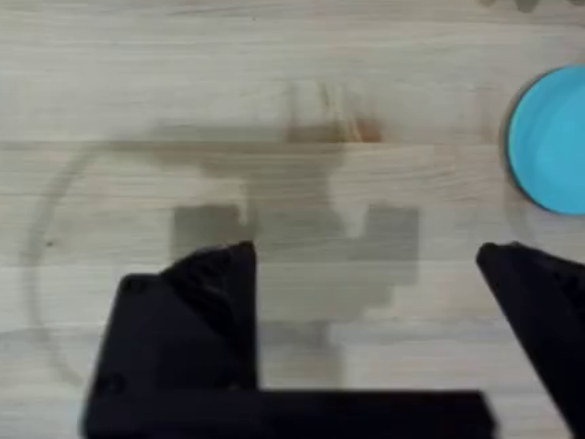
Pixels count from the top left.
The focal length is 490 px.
Question: What's the camera depth reading for the plate at <578, 141>?
Answer: I'd say 40.3 cm.

Question: Checking: how far is the surface at <481, 380> from my camera right now?
Answer: 41.4 cm or so.

Question: If I drew a straight line from the surface at <466, 100> to the plate at <578, 141>, how long would it be?
Answer: Roughly 9.5 cm in a straight line.

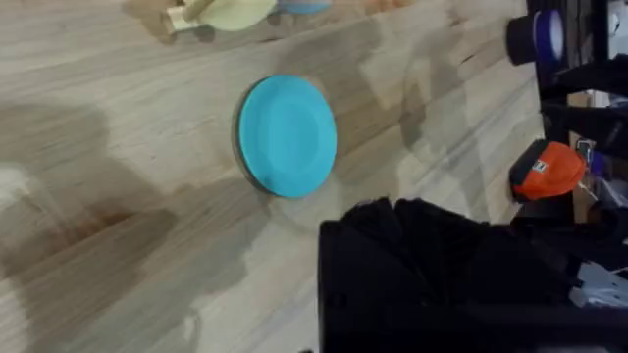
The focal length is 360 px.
Question: What's the camera depth reading for the flat plate at <287, 136>?
Answer: I'd say 33.6 cm.

Question: Checking: how far is the surface at <201, 52> from my camera right now?
Answer: 28.5 cm or so.

Question: If I drew a straight line from the surface at <211, 63> to the flat plate at <287, 136>, how long would it be?
Answer: Roughly 9.2 cm in a straight line.

